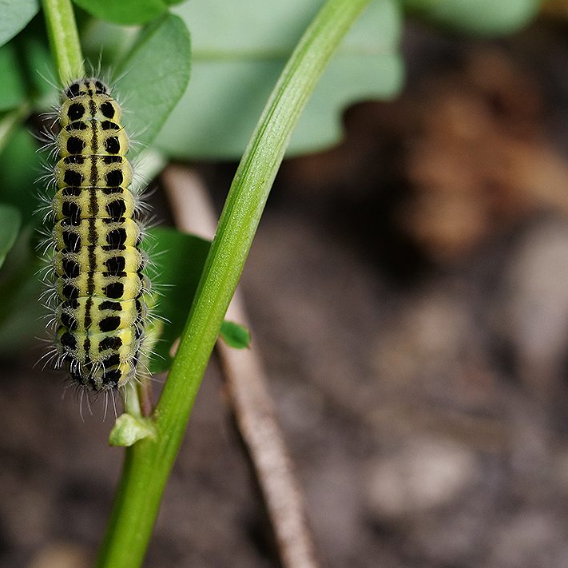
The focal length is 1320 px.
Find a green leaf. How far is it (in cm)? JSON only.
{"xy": [260, 55], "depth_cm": 9.9}
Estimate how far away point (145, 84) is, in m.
0.08
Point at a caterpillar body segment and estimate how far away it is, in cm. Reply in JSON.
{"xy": [97, 242], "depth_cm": 8.0}
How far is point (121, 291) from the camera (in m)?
0.08
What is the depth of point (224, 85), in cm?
9.8
